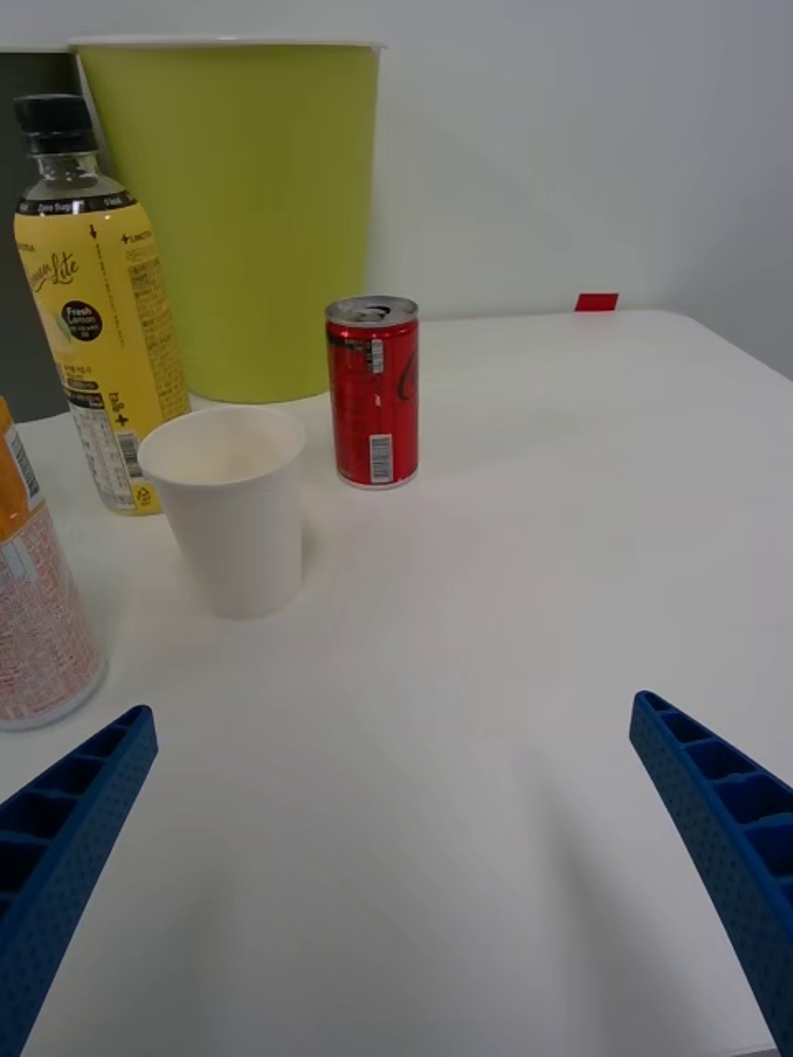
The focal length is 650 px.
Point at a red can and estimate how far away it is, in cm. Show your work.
Pixel: (374, 390)
Endpoints: (372, 296), (372, 488)
Size in the image = 488 − 296 = 192 px
Real size ≈ 11.1 cm
Distance from the camera = focal length × real size / size in the image = 650 × 11.1 / 192 = 37.6 cm
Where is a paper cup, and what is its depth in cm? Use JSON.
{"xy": [230, 504], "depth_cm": 26.3}
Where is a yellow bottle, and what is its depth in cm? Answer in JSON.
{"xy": [91, 312], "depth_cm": 31.0}
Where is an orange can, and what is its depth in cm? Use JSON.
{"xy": [38, 578], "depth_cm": 22.8}
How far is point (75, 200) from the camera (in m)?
0.292
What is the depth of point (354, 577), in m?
0.332
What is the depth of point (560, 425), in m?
0.464
